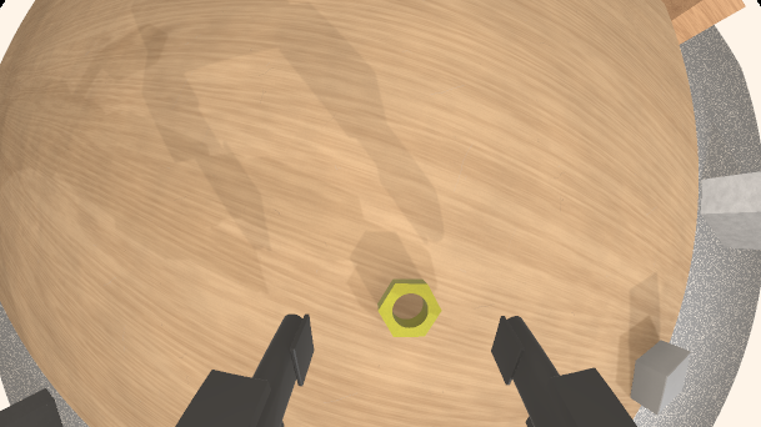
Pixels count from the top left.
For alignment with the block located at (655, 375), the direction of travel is right.
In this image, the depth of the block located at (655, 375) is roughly 11.9 centimeters.
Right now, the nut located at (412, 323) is 2.1 centimeters from the gripper tips.
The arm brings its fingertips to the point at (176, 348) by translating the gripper 14.1 centimeters left, 3.6 centimeters down and 1.2 centimeters forward.
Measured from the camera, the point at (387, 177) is 13.5 centimeters away.
